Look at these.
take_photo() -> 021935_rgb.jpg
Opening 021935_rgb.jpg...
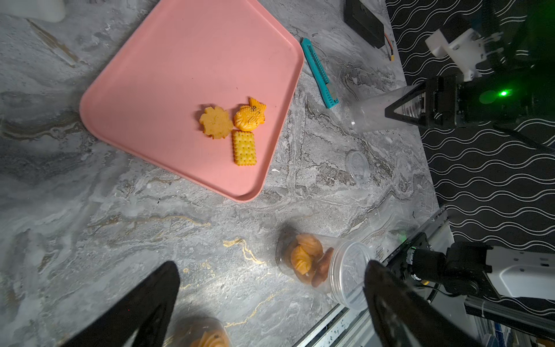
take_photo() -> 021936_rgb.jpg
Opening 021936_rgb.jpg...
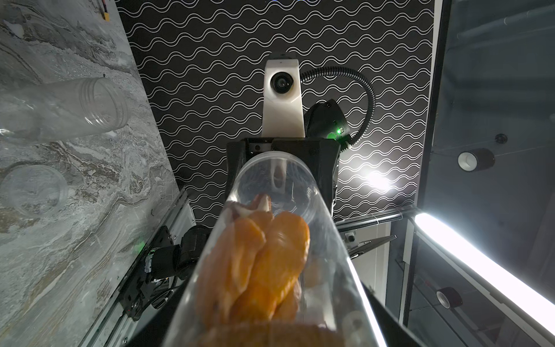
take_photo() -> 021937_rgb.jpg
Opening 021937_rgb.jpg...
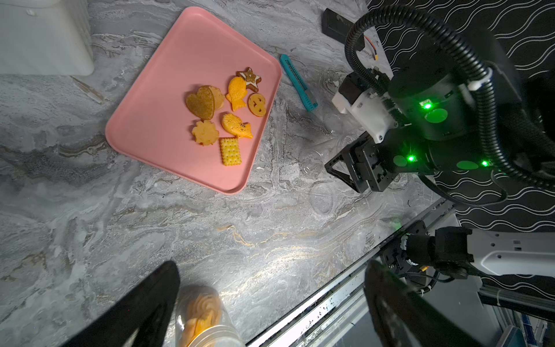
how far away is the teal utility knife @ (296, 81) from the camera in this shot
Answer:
456 millimeters
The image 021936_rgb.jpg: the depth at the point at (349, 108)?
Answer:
668 millimeters
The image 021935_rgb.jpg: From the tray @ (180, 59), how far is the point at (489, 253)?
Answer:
612 millimeters
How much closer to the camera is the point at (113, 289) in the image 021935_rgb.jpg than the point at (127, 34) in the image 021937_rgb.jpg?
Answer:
134 millimeters
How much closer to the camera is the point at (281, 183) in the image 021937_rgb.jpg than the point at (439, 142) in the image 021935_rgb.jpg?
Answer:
241 millimeters
